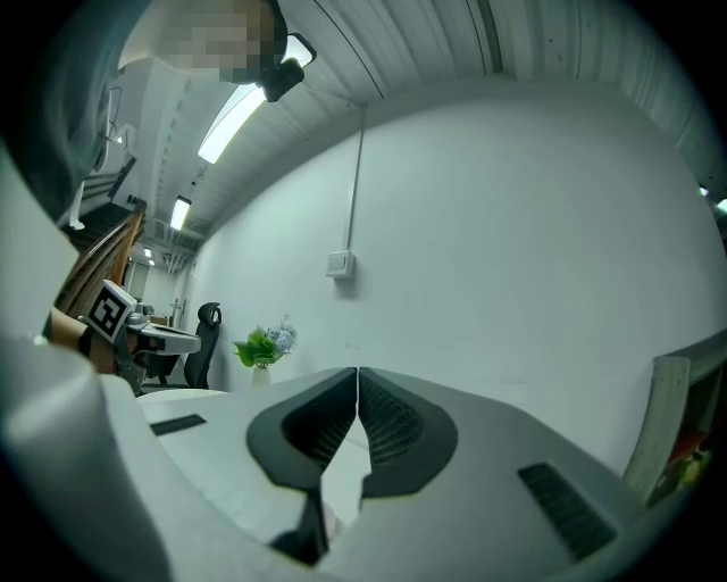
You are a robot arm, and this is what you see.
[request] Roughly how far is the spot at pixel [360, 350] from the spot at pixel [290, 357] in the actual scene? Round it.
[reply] 35 cm
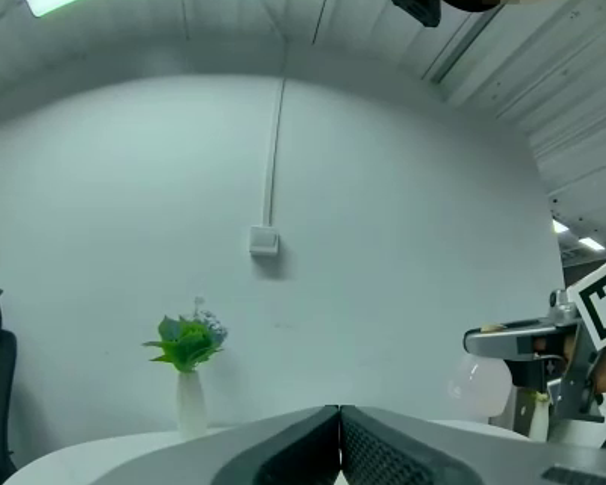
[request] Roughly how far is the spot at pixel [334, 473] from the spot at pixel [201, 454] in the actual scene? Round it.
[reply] 7 cm
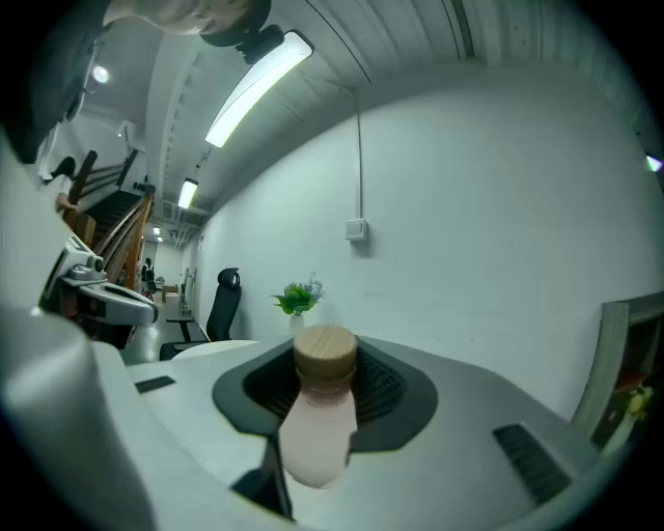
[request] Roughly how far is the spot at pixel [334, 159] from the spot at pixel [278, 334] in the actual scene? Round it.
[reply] 117 cm
